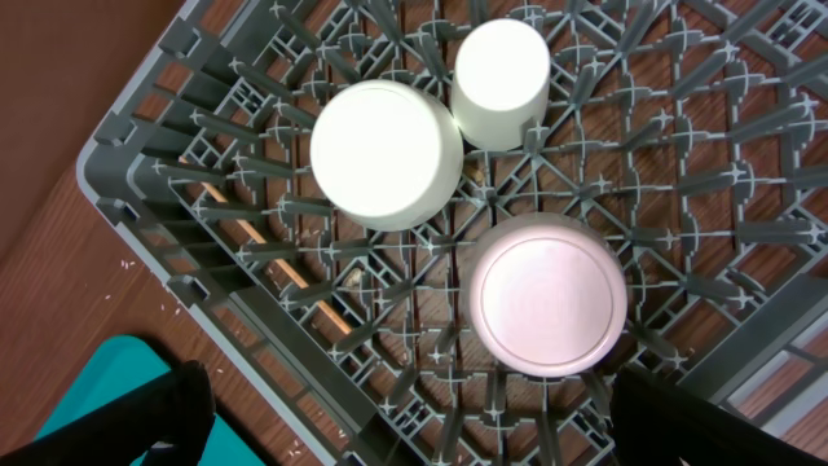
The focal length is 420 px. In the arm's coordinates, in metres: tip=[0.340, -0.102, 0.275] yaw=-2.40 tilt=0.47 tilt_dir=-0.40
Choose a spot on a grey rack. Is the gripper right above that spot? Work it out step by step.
Grey rack: at (404, 427)
Spot straight below the gripper: (470, 281)
Gap right in the image: about -0.063 m
Gap up in the image: about -0.143 m
Image right, in the arm's axes = (cos(yaw), sin(yaw)) = (cos(-2.40), sin(-2.40)) = (-0.737, -0.675)
Image up, in the arm's axes = (-sin(yaw), cos(yaw)) = (0.675, -0.737)
Move = gap right * image right + gap up * image up = -0.063 * (-0.737, -0.675) + (-0.143) * (0.675, -0.737) = (-0.050, 0.148) m
New position = tip + move = (0.340, -0.102) + (-0.050, 0.148) = (0.290, 0.046) m
Distance to move = sqrt((-0.050)^2 + 0.148^2) = 0.156 m
Lined up (within 0.02 m)? 0.156 >= 0.02, so no
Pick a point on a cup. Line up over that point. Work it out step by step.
Cup: at (386, 141)
Spot straight below the gripper: (470, 281)
Gap right in the image: about -0.059 m
Gap up in the image: about 0.096 m
Image right, in the arm's axes = (cos(yaw), sin(yaw)) = (cos(-2.40), sin(-2.40)) = (-0.737, -0.675)
Image up, in the arm's axes = (-sin(yaw), cos(yaw)) = (0.675, -0.737)
Move = gap right * image right + gap up * image up = -0.059 * (-0.737, -0.675) + 0.096 * (0.675, -0.737) = (0.108, -0.031) m
New position = tip + move = (0.340, -0.102) + (0.108, -0.031) = (0.448, -0.133) m
Distance to move = sqrt(0.108^2 + (-0.031)^2) = 0.112 m
Lined up before the move (within 0.02 m)? 0.112 >= 0.02, so no
